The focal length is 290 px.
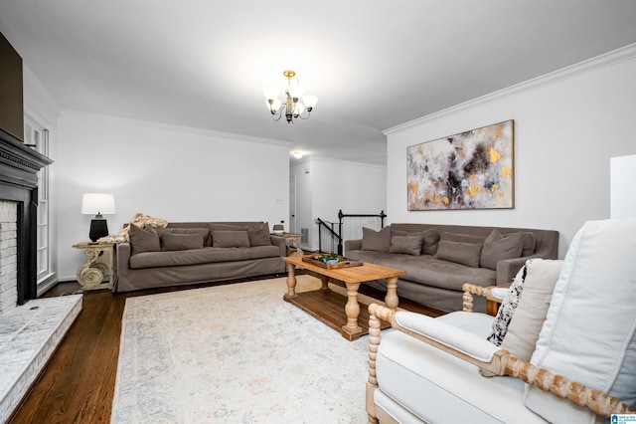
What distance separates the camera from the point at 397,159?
205 inches

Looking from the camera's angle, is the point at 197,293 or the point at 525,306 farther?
the point at 197,293

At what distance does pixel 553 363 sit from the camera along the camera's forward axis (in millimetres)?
831

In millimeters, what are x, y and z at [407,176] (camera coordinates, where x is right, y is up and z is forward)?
(1523, 597, 4949)

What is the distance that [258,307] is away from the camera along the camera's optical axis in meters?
3.19

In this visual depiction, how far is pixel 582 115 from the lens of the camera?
3021 mm

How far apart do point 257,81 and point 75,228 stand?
145 inches

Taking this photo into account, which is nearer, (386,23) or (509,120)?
(386,23)

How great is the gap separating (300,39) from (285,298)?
103 inches

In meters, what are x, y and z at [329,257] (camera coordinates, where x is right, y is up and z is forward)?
(0.13, -0.50, 3.21)

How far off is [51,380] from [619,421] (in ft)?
8.85

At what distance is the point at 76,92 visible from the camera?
3721 mm

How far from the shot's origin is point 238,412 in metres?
1.53

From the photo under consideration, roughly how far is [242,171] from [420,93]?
362 cm

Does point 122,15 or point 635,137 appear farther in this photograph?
point 635,137

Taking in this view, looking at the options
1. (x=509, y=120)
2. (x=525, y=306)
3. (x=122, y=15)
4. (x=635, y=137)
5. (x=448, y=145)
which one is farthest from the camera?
(x=448, y=145)

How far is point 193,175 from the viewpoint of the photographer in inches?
212

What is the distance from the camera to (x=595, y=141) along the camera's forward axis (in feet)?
9.64

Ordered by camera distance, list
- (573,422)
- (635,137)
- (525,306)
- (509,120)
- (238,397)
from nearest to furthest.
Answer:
(573,422) → (525,306) → (238,397) → (635,137) → (509,120)

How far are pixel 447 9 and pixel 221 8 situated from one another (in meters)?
1.68

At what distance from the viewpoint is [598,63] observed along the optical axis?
9.40 feet

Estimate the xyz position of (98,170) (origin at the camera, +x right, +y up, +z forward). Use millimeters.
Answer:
(-3481, 655, 4645)

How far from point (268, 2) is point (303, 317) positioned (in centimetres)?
267
